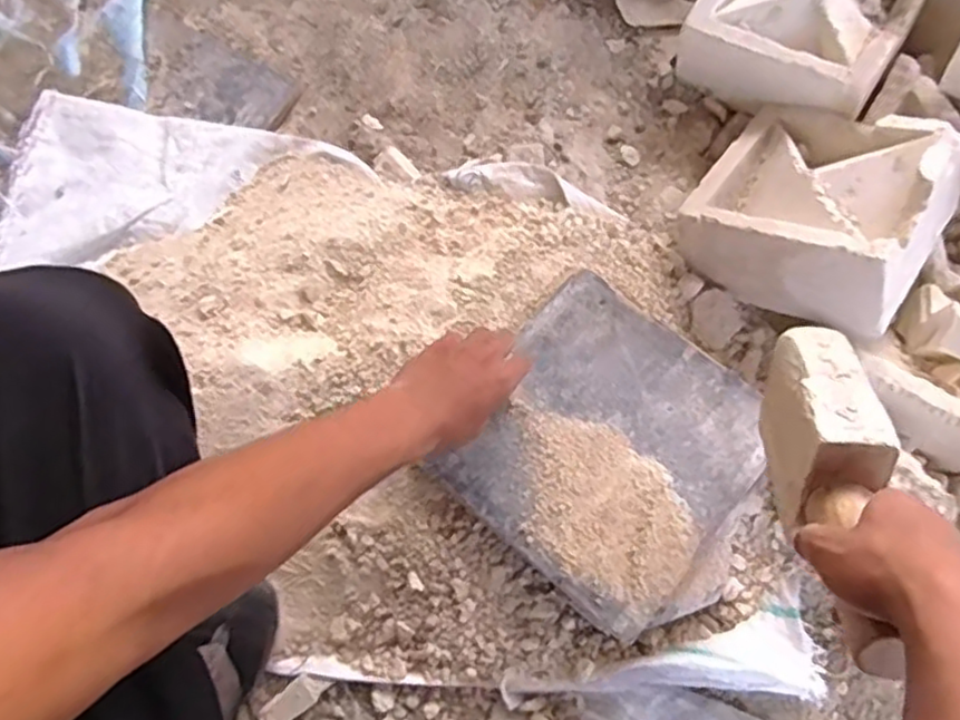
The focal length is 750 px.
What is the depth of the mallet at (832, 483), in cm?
48.3
